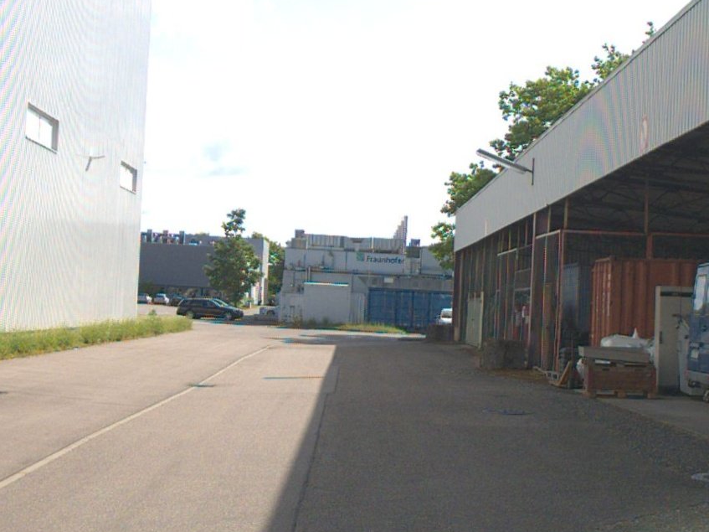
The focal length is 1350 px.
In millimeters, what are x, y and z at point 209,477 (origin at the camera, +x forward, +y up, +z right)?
(11871, -1779, -1275)

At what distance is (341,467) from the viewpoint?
41.8 ft

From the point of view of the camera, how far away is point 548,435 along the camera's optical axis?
16.6 m

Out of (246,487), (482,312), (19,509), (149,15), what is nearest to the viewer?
(19,509)

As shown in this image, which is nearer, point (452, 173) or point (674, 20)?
point (674, 20)

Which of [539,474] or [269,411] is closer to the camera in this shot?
[539,474]

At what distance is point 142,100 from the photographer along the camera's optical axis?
6049cm

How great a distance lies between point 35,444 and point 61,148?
3119 centimetres

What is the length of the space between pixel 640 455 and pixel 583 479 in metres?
2.55

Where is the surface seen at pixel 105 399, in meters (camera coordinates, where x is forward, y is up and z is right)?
(20.49, -1.93, -3.78)

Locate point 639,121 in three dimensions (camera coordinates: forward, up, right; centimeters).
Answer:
(2221, 226, 465)

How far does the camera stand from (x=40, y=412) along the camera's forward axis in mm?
17847

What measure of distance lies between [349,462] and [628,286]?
16327mm

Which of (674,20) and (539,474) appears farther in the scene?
(674,20)

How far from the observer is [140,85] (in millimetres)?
59318

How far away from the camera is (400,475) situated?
1226 cm

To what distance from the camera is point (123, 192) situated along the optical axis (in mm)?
56254

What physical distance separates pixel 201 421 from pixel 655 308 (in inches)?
538

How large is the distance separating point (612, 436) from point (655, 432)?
34.6 inches

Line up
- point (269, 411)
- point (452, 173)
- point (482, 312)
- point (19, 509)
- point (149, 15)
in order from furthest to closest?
point (452, 173)
point (149, 15)
point (482, 312)
point (269, 411)
point (19, 509)

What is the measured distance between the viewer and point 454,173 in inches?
2839

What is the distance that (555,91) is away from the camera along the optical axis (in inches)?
2655

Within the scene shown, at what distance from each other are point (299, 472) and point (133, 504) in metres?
2.30
